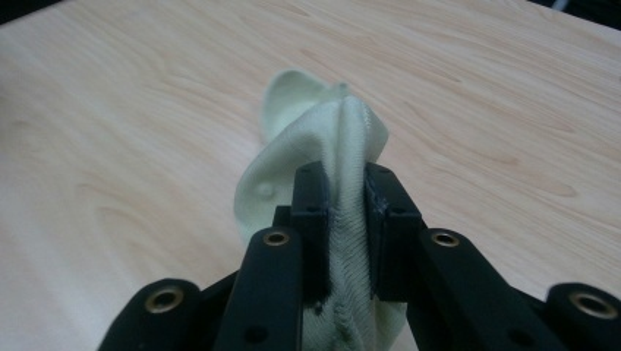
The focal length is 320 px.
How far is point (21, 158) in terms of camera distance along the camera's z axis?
0.237m

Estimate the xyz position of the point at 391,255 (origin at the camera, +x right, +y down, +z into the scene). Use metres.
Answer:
(0.020, 0.020, 0.077)

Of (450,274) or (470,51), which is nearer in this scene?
(450,274)

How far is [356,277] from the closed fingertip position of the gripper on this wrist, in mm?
37

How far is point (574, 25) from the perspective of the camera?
0.356 m

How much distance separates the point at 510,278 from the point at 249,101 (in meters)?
0.231

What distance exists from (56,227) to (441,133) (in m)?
0.286

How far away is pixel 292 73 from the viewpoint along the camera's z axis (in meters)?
0.256

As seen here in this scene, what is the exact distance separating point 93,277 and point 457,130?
10.94 inches

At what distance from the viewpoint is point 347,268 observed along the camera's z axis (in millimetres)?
82

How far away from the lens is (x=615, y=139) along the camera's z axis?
0.845ft

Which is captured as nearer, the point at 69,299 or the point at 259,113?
the point at 69,299

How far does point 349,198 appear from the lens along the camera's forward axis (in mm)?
89

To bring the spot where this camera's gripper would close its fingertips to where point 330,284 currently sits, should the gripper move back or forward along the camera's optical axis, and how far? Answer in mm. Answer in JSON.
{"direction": "back", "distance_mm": 31}

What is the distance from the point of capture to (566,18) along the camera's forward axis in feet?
1.193

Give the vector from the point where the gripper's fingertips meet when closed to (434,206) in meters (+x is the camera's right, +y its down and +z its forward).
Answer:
(0.077, 0.015, 0.107)

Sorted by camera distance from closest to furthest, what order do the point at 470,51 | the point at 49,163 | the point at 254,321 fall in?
the point at 254,321, the point at 49,163, the point at 470,51

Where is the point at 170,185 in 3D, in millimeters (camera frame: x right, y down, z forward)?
(-99, 7, 226)

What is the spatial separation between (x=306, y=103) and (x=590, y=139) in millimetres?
233

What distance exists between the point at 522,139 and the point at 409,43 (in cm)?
14.9

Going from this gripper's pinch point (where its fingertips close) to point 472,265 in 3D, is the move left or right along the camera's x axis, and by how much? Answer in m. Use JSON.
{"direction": "right", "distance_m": 0.024}

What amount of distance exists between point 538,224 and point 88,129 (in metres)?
0.342

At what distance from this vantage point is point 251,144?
0.248 metres

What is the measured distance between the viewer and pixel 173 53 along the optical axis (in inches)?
12.35

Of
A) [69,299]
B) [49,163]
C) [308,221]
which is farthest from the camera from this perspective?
[49,163]

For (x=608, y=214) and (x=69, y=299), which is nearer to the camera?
(x=69, y=299)

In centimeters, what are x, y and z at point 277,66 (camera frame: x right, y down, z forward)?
(-3.1, -10.4, 30.3)
